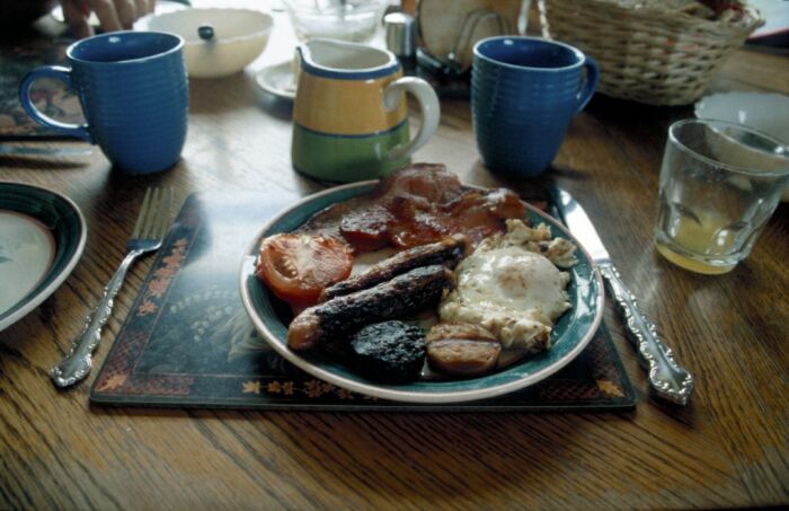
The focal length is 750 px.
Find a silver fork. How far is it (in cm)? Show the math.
Position in the image: (102, 313)
Endpoints: (61, 387), (169, 188)
Apparent span = √((169 − 61)² + (387 − 188)²) = 226 px
Physical span ≈ 17.2 cm
Distance = focal length × physical span ÷ apparent span = 750 × 17.2 ÷ 226 = 57.1 cm
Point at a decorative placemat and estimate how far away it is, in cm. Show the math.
Position in the image: (244, 369)
Endpoints: (131, 310), (631, 405)
Apparent span = √((631 − 131)² + (405 − 310)²) = 509 px
Physical span ≈ 34.8 cm
Distance = focal length × physical span ÷ apparent span = 750 × 34.8 ÷ 509 = 51.3 cm
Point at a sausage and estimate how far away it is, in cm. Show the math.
Position in the image: (370, 306)
Endpoints: (287, 336), (453, 275)
Apparent span = √((453 − 287)² + (336 − 275)²) = 177 px
Physical span ≈ 11.8 cm
Distance = focal length × physical span ÷ apparent span = 750 × 11.8 ÷ 177 = 50.0 cm
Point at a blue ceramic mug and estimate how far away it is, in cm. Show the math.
Position in the image: (125, 97)
Endpoints: (40, 68), (184, 133)
Apparent span = √((184 − 40)² + (133 − 68)²) = 158 px
Physical span ≈ 14.7 cm
Distance = focal length × physical span ÷ apparent span = 750 × 14.7 ÷ 158 = 69.8 cm
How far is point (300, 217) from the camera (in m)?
0.607
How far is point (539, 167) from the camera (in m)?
0.760
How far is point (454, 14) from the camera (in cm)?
96.0
